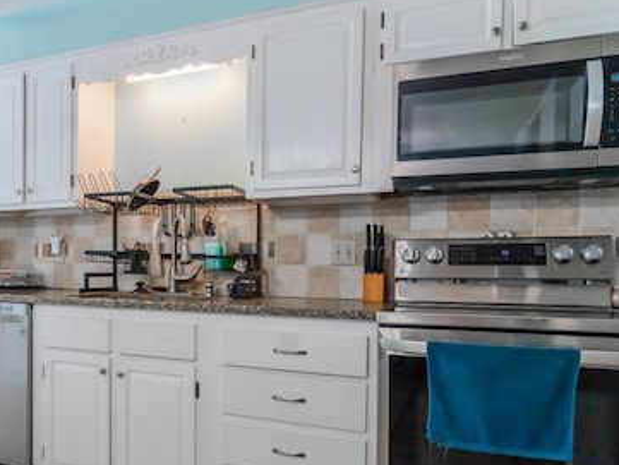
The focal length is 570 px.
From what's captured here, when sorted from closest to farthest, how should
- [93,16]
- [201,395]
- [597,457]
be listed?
[597,457]
[201,395]
[93,16]

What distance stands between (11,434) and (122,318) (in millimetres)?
908

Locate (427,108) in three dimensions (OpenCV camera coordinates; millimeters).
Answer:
(427, -456, 2279)

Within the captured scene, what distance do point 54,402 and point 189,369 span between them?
2.51 ft

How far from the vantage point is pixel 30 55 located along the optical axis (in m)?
3.13

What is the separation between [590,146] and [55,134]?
96.3 inches

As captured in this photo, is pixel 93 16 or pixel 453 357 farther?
pixel 93 16

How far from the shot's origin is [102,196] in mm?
2840

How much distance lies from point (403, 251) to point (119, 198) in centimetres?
149

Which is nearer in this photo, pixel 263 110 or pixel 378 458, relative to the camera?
pixel 378 458

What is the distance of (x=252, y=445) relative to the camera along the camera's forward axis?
2.17 meters

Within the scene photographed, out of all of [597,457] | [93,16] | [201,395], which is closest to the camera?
[597,457]

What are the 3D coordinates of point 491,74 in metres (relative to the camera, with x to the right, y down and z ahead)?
(0.63, -0.56, 2.22)

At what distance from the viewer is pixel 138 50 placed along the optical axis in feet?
9.24

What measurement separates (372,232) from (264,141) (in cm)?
62

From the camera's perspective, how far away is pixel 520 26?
2.28 metres

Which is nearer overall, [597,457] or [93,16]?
[597,457]

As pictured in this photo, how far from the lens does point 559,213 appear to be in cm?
247

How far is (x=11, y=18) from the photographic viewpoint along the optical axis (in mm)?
3201

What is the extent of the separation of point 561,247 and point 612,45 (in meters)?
0.69

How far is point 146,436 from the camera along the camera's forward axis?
2300mm

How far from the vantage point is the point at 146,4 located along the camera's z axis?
9.54 feet

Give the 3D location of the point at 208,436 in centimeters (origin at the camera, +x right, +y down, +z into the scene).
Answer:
(-41, 83, 222)
